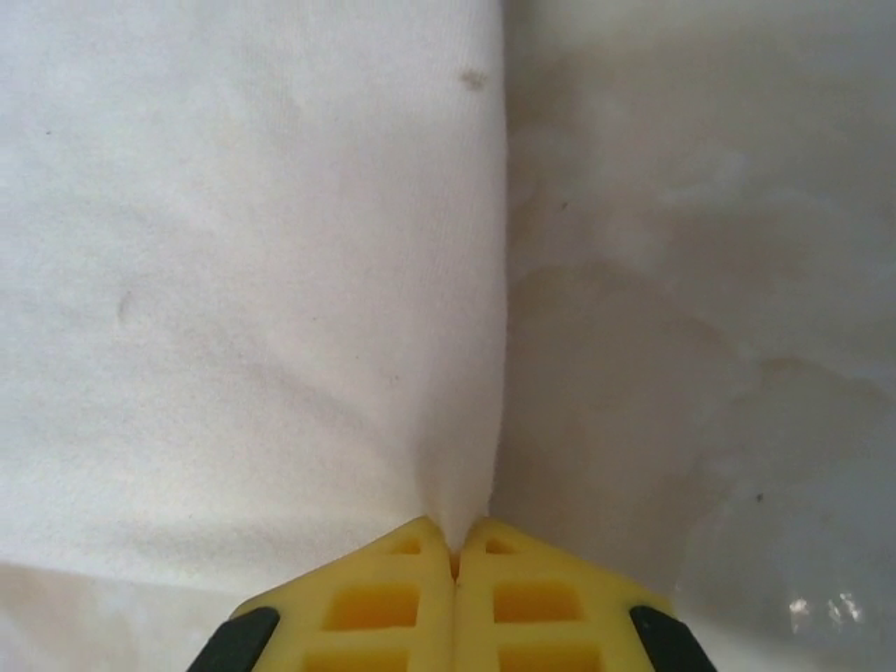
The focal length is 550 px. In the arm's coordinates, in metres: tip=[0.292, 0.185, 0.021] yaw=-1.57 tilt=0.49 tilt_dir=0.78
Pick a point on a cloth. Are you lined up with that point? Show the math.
Cloth: at (254, 262)
Going straight down, the gripper lands at: (474, 519)
Gap right in the image: about -0.048 m
Gap up in the image: about 0.049 m
Image right, in the arm's axes = (cos(yaw), sin(yaw)) = (cos(-1.57), sin(-1.57)) = (0.001, -1.000)
Image up, in the arm's axes = (-sin(yaw), cos(yaw)) = (1.000, 0.001)
Move = gap right * image right + gap up * image up = -0.048 * (0.001, -1.000) + 0.049 * (1.000, 0.001) = (0.049, 0.048) m
Target = tip + move = (0.292, 0.185) + (0.049, 0.048) = (0.341, 0.233) m
Distance to move = sqrt(0.049^2 + 0.048^2) = 0.069 m
Lined up (within 0.02 m)? 0.069 >= 0.02, so no
